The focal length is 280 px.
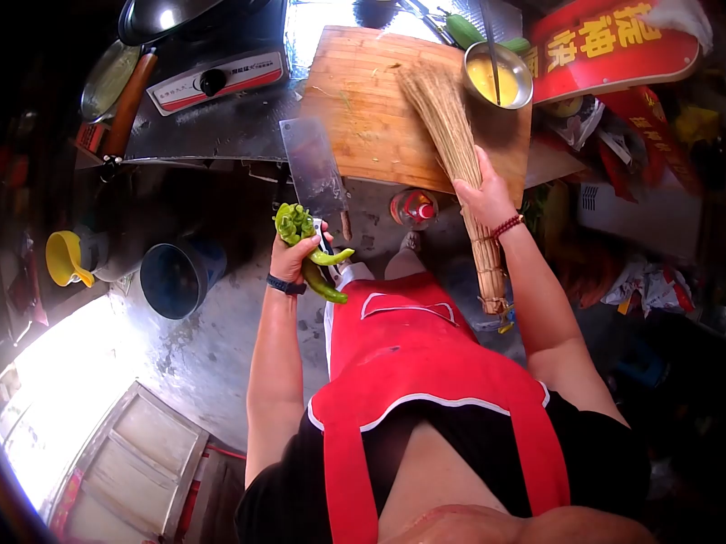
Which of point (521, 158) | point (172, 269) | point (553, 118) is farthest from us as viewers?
point (172, 269)

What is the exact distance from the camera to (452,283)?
1137 millimetres

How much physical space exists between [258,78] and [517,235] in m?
0.507

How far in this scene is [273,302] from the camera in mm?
428

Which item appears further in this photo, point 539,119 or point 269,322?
point 539,119

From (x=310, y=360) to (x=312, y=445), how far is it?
4.227 feet

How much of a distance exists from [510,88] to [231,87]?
1.767 ft

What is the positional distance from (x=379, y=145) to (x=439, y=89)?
0.506ft

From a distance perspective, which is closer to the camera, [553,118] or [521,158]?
[521,158]

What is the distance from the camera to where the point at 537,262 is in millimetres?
332

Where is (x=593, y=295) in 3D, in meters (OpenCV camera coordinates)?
(1.439, 0.148, 1.291)

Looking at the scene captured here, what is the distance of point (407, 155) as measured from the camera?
47.9cm

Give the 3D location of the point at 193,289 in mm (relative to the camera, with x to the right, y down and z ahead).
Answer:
(-789, 78, 1112)

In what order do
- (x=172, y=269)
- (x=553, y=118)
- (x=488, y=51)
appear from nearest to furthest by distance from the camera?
1. (x=488, y=51)
2. (x=553, y=118)
3. (x=172, y=269)

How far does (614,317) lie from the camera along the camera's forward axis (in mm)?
1483

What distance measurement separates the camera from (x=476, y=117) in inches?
18.18

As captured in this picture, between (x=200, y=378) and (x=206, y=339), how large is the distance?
316mm

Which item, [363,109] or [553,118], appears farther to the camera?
[553,118]

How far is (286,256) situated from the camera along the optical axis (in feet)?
1.408

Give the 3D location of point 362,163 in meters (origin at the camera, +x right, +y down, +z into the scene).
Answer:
(-0.004, -0.197, 0.478)

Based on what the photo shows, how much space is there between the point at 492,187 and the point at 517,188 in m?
0.195

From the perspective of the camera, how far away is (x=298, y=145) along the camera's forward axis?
438 millimetres

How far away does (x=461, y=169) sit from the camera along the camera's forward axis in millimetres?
404
